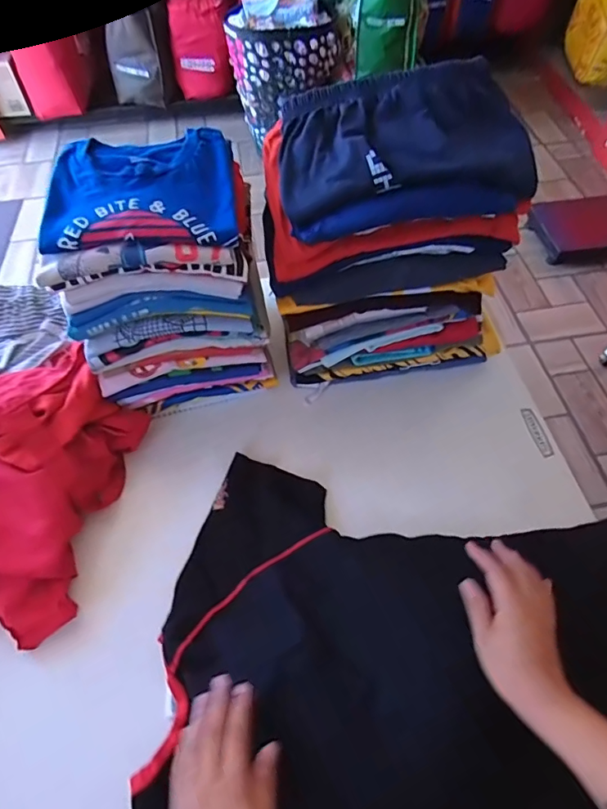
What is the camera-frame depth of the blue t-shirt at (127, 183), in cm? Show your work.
Edges: (46, 197), (236, 187)
Actual size parallel to the image plane ~ 19.7 cm
Apparent size = sqrt((236 - 46)**2 + (197 - 187)**2) = 190 px
Focal length ~ 470 px
Depth = focal length * actual size / apparent size = 470 * 19.7 / 190 = 48.7 cm
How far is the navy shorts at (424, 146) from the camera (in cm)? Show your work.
Edges: (279, 165), (528, 134)
Actual size parallel to the image plane ~ 25.3 cm
Apparent size = sqrt((528 - 279)**2 + (165 - 134)**2) = 251 px
Depth = focal length * actual size / apparent size = 470 * 25.3 / 251 = 47.4 cm
